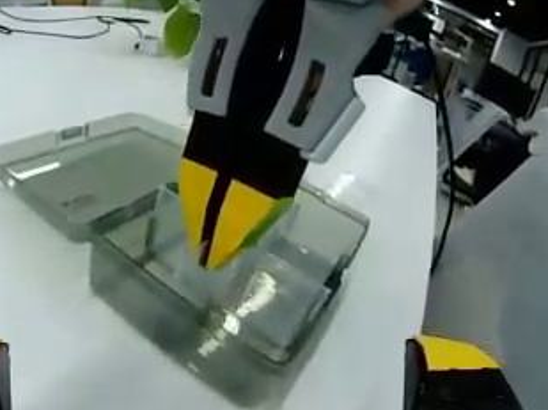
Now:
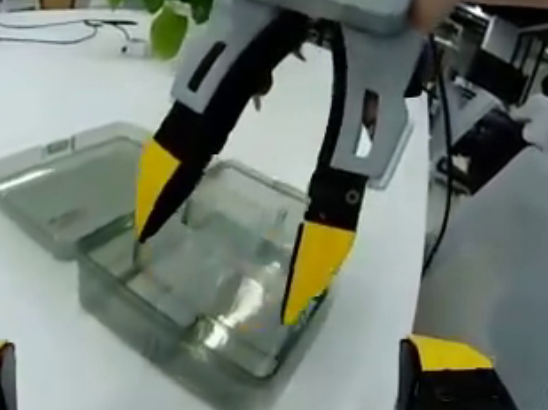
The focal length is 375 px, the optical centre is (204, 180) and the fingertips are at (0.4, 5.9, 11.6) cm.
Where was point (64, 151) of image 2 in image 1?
[78, 138]
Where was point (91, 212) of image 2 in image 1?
[104, 196]
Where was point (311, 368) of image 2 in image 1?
[323, 360]
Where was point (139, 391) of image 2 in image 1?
[146, 377]
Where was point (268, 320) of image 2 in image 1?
[281, 311]
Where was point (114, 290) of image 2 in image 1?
[130, 271]
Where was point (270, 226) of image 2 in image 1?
[284, 220]
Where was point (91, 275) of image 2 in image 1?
[105, 257]
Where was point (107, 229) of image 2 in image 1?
[121, 212]
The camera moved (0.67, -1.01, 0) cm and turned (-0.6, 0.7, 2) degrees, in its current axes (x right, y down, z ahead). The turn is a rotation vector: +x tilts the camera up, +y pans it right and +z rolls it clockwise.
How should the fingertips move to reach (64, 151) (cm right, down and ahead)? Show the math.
In image 1: (78, 138)
Lens distortion: small
Corrected for the turn = (78, 138) rotated by (0.6, -0.7, -2) degrees = (71, 138)
Shift in y = 138 - 151 = -13 px
Pixels from centre = 138 - 180 = -42 px
Depth = (focal length * move down - pixels from centre * move ahead) / shift = (375 * (-1.01) - (-42) * 0) / (-13) = (-378.75 - 0) / (-13) = -378.75 / (-13) = 29.1 cm
Right of the camera ~ -11.5 cm
Down from the camera ~ -2.4 cm
Offset = (right, down, depth) - fingertips = (-11.5, -2.4, 29.1) - (0.4, 5.9, 11.6) = (-11.9, -8.3, 17.5) cm
Would closing now pinch that exact spot? no
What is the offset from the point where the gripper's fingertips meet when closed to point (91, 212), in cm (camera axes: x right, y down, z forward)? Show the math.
In image 1: (104, 196)
Lens distortion: small
Corrected for the turn = (104, 196) rotated by (0.6, -0.7, -2) degrees = (100, 196)
Shift in y = 196 - 212 = -16 px
Pixels from centre = 196 - 180 = 16 px
Depth = (focal length * move down - pixels from centre * move ahead) / shift = (375 * (-1.01) - 16 * 0) / (-16) = (-378.75 - 0) / (-16) = -378.75 / (-16) = 23.7 cm
Right of the camera ~ -7.4 cm
Down from the camera ~ 2.0 cm
Offset = (right, down, depth) - fingertips = (-7.4, 2.0, 23.7) - (0.4, 5.9, 11.6) = (-7.8, -3.9, 12.1) cm
Would closing now pinch that exact spot? no
